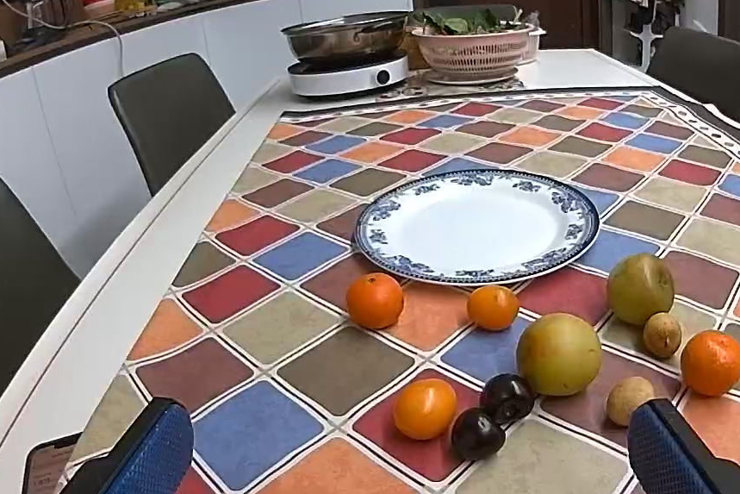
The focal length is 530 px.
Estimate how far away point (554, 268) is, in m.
0.384
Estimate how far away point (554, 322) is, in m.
0.285
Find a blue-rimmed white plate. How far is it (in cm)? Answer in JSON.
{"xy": [475, 224], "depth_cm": 48.4}
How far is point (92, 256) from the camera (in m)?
1.172
